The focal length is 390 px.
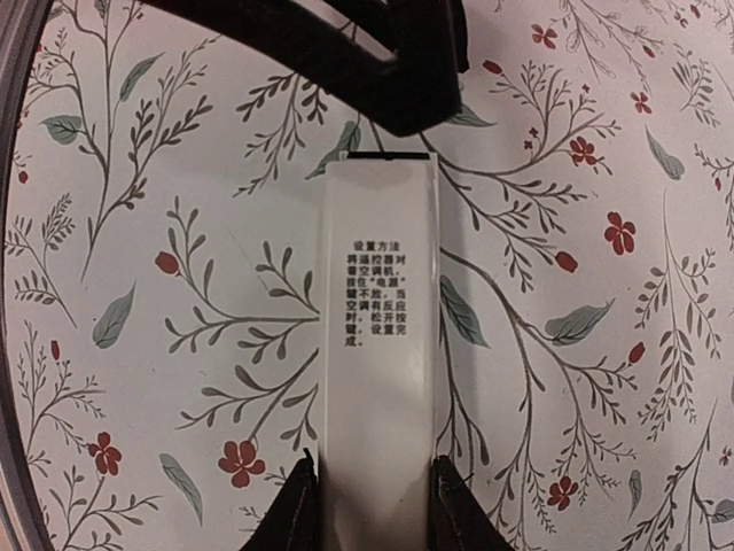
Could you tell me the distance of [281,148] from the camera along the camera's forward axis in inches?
5.33

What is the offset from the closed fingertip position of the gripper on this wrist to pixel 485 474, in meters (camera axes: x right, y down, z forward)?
(0.041, 0.020, 0.031)

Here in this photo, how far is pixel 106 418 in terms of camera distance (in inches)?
4.95

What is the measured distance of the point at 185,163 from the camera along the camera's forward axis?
5.32 inches

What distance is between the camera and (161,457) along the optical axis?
0.409ft

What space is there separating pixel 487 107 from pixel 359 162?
6.7 centimetres

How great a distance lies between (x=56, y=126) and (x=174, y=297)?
0.370 feet

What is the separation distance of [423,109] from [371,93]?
1.1 centimetres

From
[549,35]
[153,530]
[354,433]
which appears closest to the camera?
[354,433]

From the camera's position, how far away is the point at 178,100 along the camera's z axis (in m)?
0.14

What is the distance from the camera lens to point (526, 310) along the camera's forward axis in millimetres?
130

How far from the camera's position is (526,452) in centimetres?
12.5

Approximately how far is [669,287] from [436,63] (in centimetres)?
13.8

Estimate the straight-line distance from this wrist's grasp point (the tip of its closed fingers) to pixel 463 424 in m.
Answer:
0.05

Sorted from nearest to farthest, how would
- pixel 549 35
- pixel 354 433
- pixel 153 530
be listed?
pixel 354 433 → pixel 153 530 → pixel 549 35

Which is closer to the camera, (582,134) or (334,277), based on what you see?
(334,277)

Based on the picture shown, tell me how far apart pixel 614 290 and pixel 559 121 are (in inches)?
2.78

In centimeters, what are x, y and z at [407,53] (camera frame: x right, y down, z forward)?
(0.7, -4.1, 6.5)

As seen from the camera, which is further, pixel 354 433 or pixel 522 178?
pixel 522 178

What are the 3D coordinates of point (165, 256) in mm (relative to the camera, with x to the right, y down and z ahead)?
(-75, -6, 132)

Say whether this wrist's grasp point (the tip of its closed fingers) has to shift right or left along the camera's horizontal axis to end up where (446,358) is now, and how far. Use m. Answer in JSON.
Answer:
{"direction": "right", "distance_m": 0.025}

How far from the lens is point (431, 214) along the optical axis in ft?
0.34

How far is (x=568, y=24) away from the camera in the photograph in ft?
0.47

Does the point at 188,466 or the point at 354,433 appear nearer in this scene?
the point at 354,433

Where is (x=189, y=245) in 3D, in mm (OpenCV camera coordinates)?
(-65, -10, 132)

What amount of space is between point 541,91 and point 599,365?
111 millimetres

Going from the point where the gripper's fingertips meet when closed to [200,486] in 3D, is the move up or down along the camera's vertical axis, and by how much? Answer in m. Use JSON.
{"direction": "down", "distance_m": 0.028}
